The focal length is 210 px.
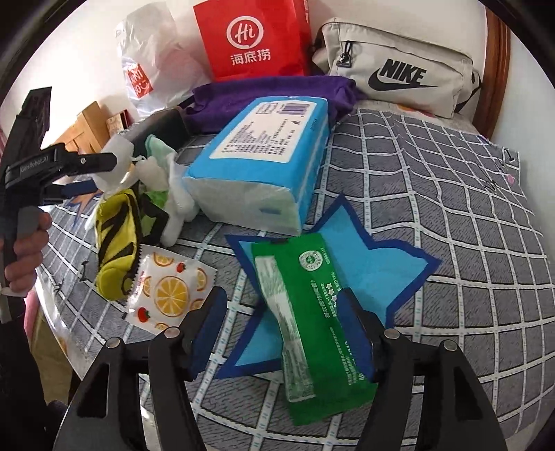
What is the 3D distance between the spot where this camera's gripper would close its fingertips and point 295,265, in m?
0.028

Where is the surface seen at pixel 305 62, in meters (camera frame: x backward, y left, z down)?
(-0.344, -0.049, -0.370)

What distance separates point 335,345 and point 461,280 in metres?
0.115

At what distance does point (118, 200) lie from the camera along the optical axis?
0.521 feet

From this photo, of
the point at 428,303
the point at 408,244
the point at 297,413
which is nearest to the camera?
the point at 297,413

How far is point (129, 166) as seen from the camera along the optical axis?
179 millimetres

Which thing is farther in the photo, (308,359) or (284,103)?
(284,103)

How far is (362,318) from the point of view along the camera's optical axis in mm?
85

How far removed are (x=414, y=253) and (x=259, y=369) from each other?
0.439 feet

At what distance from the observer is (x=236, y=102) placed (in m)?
0.365

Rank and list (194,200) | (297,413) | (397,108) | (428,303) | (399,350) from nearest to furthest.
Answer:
(399,350) < (297,413) < (428,303) < (194,200) < (397,108)

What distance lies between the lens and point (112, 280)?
0.130 m

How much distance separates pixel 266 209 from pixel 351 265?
7.2 cm

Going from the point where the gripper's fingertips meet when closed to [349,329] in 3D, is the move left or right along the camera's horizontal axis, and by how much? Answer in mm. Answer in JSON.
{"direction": "right", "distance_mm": 31}

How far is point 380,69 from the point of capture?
279 millimetres

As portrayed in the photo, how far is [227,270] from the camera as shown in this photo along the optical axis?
0.509 ft

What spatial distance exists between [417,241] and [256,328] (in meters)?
0.133

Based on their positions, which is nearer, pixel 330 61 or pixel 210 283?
pixel 210 283

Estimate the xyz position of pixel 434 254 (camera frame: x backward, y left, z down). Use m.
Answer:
(-0.137, -0.120, 0.014)

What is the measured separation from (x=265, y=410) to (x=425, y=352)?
0.094 m

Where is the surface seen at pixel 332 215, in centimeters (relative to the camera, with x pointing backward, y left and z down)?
(-17.8, -4.2, -1.8)

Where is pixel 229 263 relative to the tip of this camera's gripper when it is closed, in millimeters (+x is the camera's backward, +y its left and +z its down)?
(-29, 41, -16)

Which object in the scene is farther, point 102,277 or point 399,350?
point 102,277

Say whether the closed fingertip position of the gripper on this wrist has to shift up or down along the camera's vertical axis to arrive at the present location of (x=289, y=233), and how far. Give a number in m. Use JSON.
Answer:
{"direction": "up", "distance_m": 0.038}

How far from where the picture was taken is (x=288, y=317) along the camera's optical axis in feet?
0.423

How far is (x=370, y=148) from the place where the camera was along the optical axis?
0.230 meters

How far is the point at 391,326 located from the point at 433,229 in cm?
9.2
